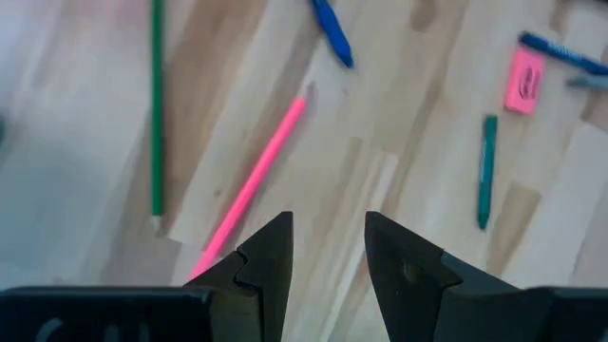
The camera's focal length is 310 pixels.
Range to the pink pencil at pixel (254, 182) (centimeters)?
Depth: 21.2 cm.
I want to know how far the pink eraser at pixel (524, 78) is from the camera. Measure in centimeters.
It's about 24.1 cm away.
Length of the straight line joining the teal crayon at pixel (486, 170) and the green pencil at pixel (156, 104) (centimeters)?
Best guess: 24.7 cm.
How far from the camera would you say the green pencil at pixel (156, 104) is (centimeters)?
The green pencil at pixel (156, 104) sits about 20.3 cm away.
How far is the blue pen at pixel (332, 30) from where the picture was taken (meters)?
Approximately 0.216 m.
